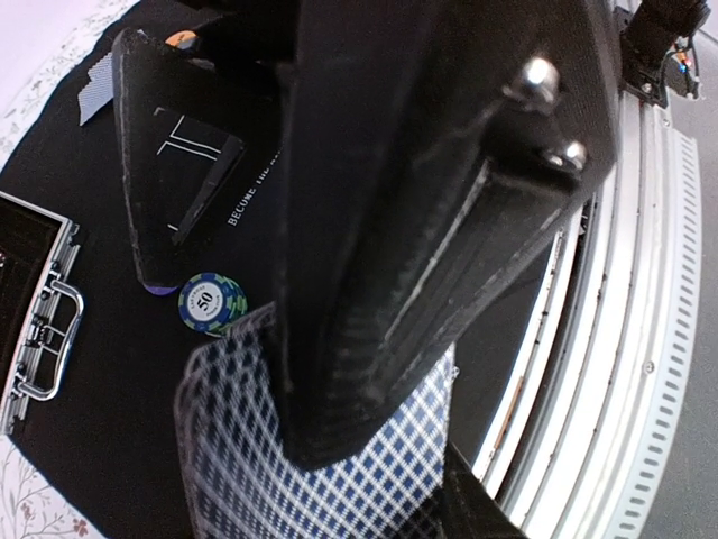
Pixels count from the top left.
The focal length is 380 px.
The estimated depth of the spot at (416,412) from the camera is 68 mm.
In this image, the depth of the spot at (530,436) is roughly 237 mm.
Measured point to point, the spot at (633,234) and the spot at (237,300) are 326 mm apart.
In terms of distance to the camera, between the spot at (633,234) and the spot at (217,96) the larger belongs to the spot at (633,234).
